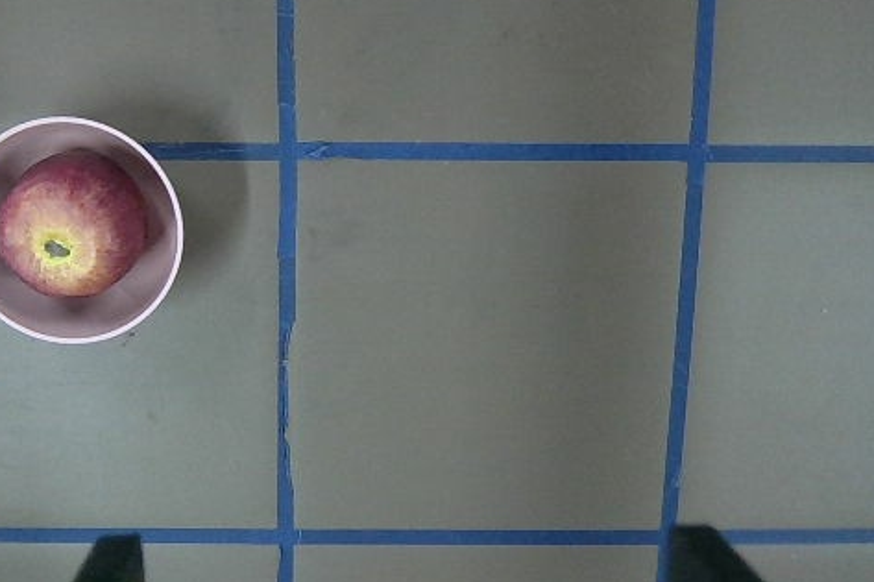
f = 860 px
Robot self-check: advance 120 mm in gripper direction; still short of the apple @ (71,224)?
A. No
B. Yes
B
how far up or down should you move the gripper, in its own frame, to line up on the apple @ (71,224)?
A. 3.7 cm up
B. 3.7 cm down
A
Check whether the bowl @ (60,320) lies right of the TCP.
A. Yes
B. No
B
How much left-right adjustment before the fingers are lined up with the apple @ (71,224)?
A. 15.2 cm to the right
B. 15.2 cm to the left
B
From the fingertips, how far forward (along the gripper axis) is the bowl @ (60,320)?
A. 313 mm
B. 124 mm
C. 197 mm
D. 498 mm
A
